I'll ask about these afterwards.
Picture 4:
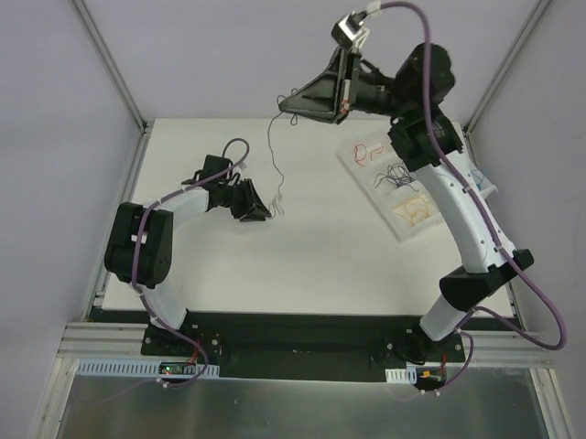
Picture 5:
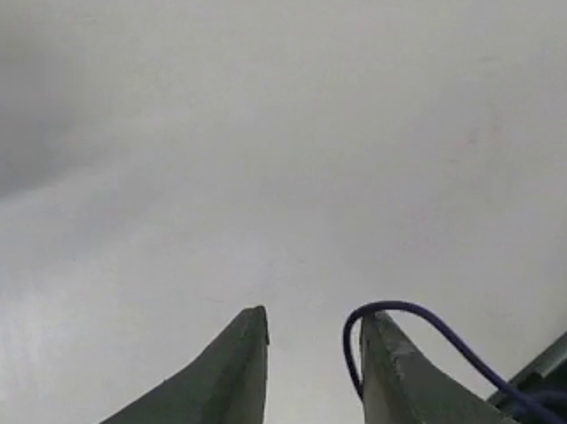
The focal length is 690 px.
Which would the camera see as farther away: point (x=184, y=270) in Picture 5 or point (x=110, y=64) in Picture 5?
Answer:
point (x=184, y=270) in Picture 5
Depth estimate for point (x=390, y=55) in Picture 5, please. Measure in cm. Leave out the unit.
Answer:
22.3
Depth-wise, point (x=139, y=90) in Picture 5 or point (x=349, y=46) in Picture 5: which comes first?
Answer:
point (x=139, y=90) in Picture 5
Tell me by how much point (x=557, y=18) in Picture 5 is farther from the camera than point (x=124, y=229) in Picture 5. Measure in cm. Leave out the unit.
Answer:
11.2
